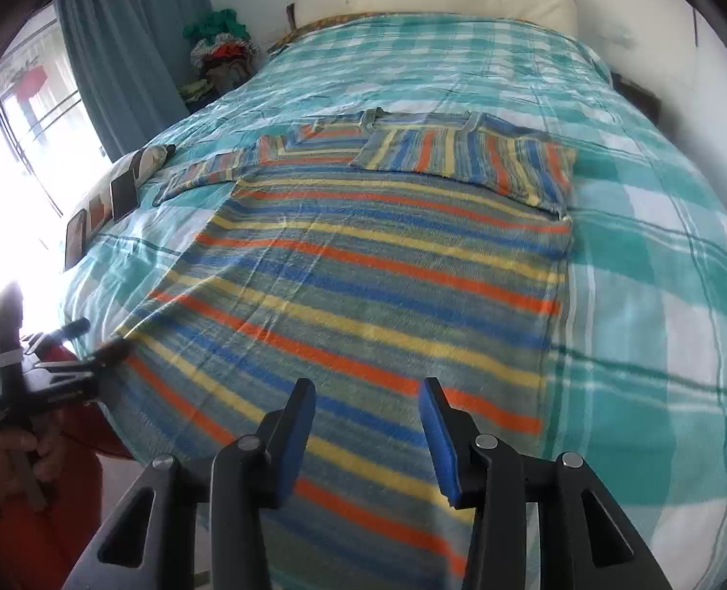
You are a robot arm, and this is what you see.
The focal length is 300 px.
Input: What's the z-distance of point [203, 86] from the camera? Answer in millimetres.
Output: 1550
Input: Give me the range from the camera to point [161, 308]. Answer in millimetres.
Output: 234
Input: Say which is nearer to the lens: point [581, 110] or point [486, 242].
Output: point [486, 242]
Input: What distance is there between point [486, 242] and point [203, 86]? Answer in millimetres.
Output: 2376
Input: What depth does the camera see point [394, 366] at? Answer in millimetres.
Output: 170
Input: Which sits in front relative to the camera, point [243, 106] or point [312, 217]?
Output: point [312, 217]
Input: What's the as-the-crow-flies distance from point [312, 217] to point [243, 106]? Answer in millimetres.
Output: 811
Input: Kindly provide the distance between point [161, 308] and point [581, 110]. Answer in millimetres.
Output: 744
